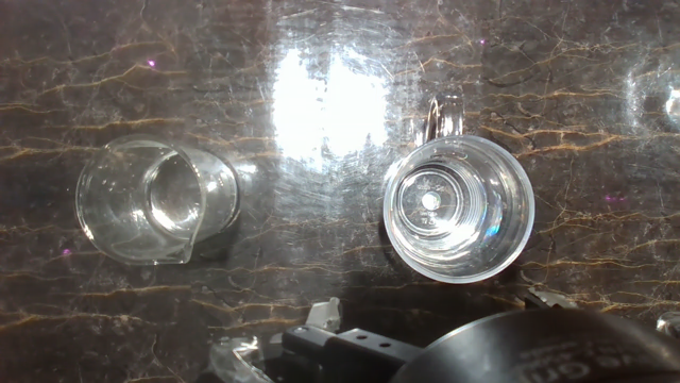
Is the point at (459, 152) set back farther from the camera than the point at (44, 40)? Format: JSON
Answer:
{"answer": false}
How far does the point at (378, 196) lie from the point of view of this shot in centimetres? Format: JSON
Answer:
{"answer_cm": 42.4}
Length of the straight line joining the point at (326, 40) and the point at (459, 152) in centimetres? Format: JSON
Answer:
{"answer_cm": 17.1}
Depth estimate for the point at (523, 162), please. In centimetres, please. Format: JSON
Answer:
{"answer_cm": 42.2}
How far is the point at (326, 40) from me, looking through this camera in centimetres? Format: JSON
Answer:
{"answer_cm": 42.0}
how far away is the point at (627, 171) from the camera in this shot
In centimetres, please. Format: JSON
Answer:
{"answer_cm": 42.2}
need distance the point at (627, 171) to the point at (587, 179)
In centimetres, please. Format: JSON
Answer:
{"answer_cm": 3.6}
